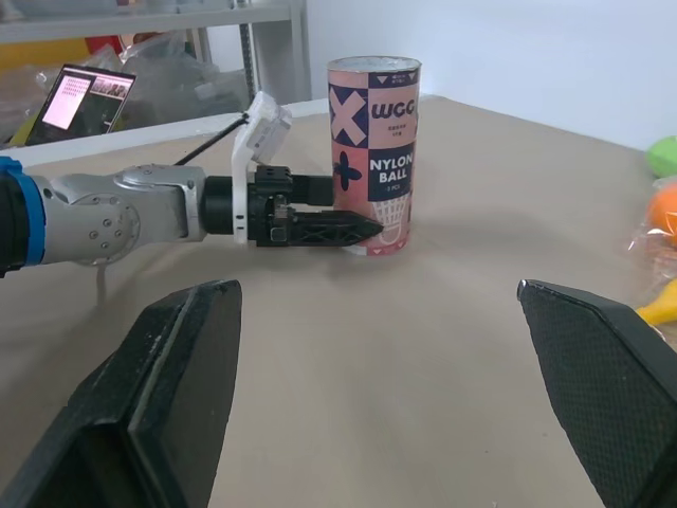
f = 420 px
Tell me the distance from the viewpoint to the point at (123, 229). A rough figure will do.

11 in

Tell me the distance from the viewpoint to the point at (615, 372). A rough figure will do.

3 in

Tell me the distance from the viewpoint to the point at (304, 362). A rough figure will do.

10 in

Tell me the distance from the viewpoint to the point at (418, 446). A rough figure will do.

8 in

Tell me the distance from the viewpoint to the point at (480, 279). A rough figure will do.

12 in

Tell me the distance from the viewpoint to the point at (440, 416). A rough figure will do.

8 in

